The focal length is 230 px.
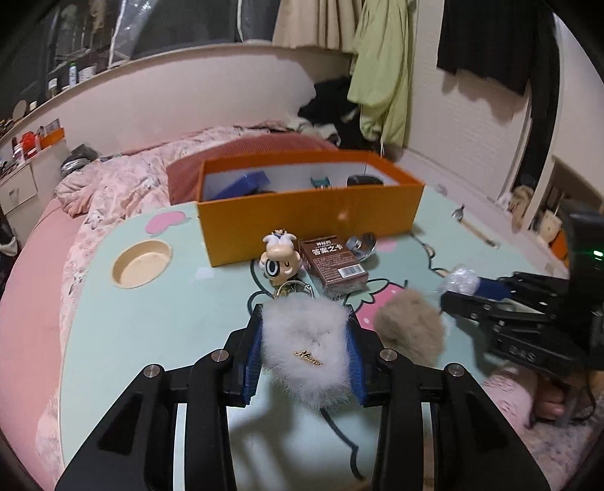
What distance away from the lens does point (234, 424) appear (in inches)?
4.12

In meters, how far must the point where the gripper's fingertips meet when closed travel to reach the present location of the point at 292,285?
0.063

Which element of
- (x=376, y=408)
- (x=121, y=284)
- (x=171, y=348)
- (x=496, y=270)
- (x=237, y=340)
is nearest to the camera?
(x=237, y=340)

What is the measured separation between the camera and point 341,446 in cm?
9.7

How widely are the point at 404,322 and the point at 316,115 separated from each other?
1.341 meters

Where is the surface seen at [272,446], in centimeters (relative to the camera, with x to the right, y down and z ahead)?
(-1.6, 10.9, 9.6)

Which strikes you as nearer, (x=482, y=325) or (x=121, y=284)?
(x=482, y=325)

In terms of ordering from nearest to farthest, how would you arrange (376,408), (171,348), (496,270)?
(376,408) < (171,348) < (496,270)

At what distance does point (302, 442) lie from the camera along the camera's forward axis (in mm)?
99

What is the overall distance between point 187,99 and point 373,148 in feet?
3.472

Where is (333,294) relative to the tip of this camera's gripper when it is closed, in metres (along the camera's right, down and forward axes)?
(0.026, -0.002, 0.051)

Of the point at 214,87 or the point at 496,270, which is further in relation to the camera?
the point at 214,87

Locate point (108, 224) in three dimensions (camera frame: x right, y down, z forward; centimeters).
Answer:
(-49.1, -7.1, 43.6)

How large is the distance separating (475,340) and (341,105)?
1.276 metres

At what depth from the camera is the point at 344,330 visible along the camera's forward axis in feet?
0.318

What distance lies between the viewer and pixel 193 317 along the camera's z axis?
6.39 inches

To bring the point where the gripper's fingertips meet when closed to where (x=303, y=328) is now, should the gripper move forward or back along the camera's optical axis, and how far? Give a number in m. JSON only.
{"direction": "back", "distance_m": 0.031}

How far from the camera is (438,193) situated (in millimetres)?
397

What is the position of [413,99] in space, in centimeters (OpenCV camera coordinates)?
(54.2, -74.5, 85.4)

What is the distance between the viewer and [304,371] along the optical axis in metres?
0.085

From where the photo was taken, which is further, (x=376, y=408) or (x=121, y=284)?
(x=121, y=284)

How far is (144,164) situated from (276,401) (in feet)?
2.476

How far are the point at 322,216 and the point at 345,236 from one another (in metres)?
0.043

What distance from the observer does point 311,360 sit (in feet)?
0.288

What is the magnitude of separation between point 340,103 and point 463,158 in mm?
704

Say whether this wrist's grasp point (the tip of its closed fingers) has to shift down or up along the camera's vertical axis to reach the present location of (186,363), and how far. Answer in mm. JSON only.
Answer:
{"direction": "down", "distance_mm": 41}

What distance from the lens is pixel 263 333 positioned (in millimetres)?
101
